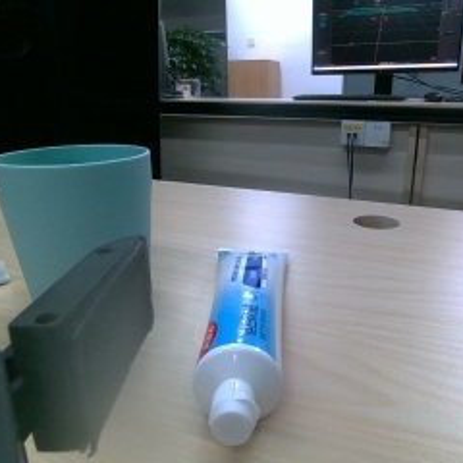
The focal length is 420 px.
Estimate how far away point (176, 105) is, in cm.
151.3
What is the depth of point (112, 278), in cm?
7.9
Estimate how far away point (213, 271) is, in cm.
33.1
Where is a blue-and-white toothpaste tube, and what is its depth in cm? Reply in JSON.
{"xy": [240, 371], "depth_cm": 16.8}
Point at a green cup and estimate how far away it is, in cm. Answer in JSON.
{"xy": [72, 188], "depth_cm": 21.0}
